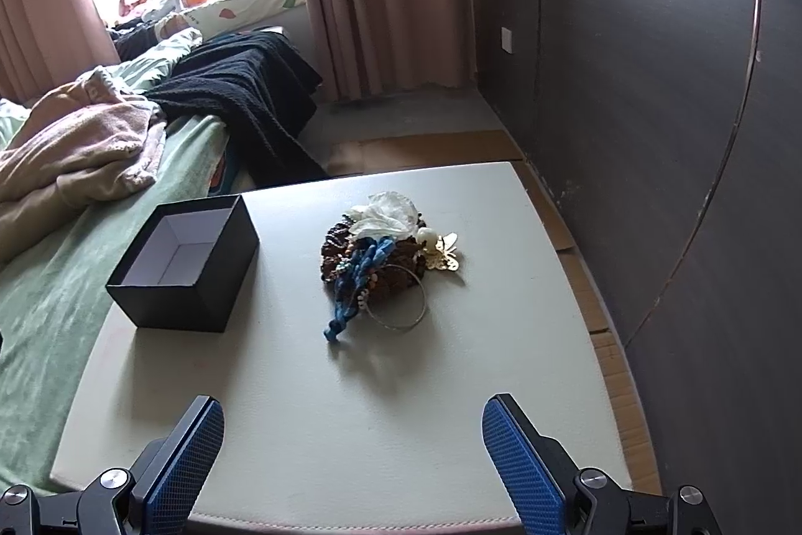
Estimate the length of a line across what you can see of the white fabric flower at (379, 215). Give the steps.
True size: about 6.1 cm
Endpoints: (347, 215), (418, 215)
Size in the image = 418 - 347 = 71 px
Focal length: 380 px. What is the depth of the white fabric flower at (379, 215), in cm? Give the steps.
Distance = focal length * true size / size in the image = 380 * 6.1 / 71 = 32.6 cm
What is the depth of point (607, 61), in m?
0.53
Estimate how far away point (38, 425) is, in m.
0.27
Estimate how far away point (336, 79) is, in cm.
145.2
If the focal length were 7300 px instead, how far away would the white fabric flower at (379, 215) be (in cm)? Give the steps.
Distance = focal length * true size / size in the image = 7300 * 6.1 / 71 = 627.2 cm
